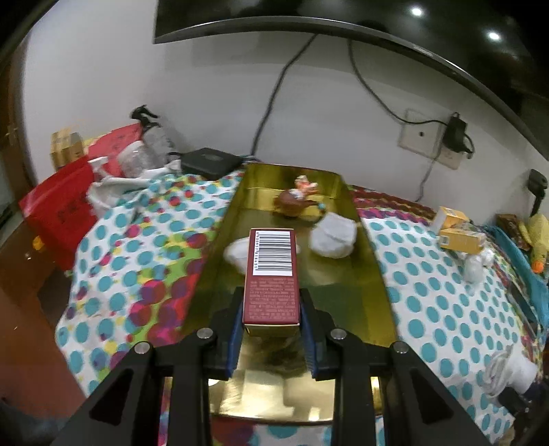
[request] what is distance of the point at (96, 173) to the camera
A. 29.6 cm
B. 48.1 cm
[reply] A.
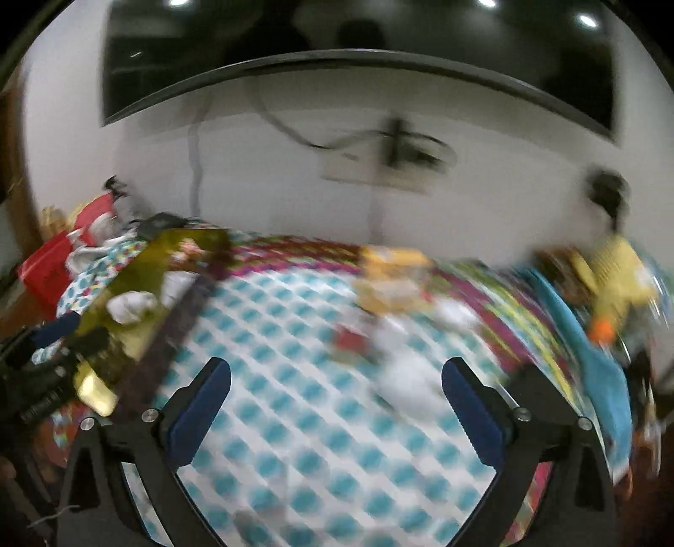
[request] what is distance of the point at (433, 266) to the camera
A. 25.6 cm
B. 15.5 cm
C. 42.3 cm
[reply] C.
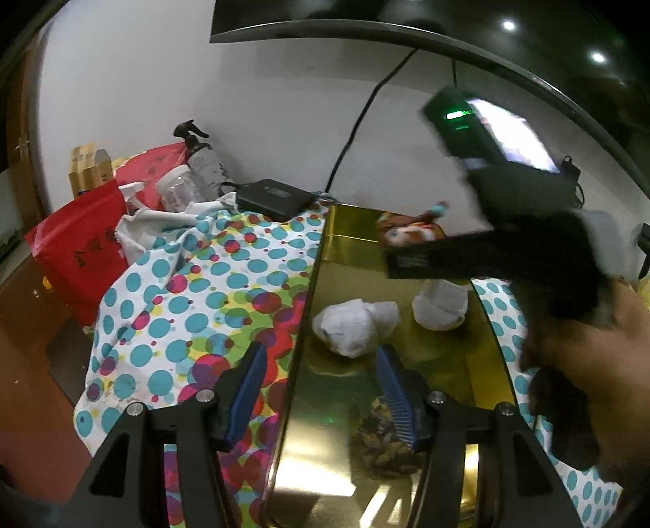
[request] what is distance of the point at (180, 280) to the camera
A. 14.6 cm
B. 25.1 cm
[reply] B.
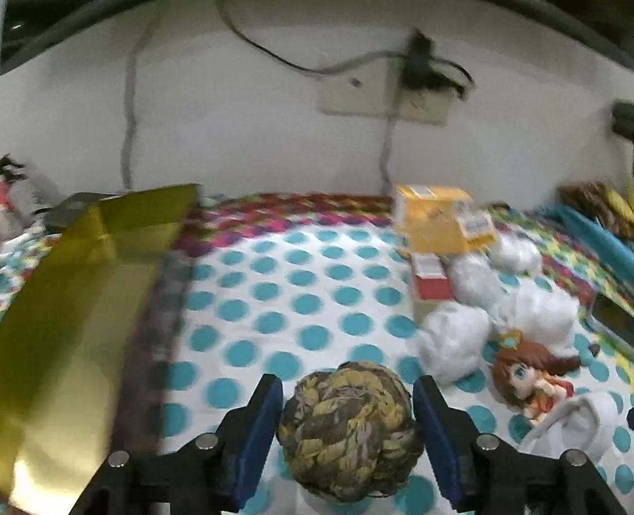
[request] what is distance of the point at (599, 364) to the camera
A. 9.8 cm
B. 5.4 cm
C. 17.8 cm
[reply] C.
